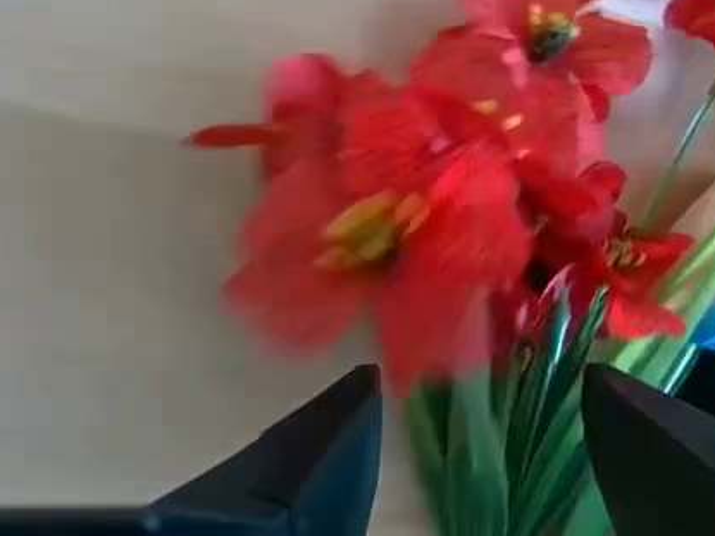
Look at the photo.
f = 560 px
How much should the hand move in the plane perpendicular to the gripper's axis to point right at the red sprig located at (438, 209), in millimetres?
10 to the left, 36 up

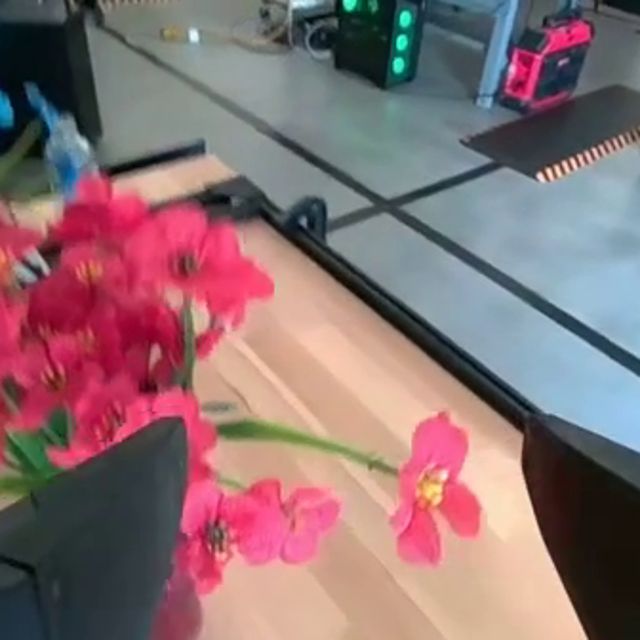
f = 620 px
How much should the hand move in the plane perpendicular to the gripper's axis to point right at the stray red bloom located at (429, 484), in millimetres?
20 to the right, 29 down

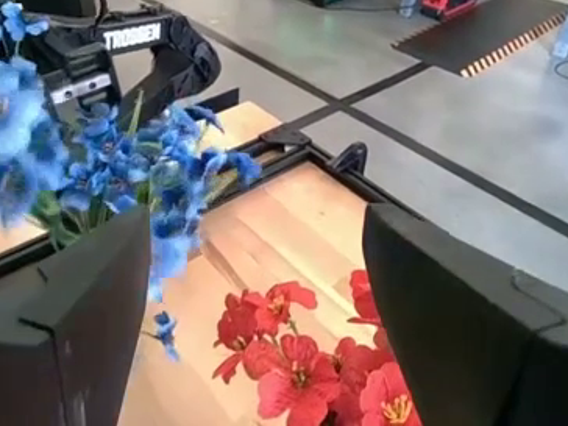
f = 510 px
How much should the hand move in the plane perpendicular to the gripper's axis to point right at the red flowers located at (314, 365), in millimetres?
29 to the right, 91 down

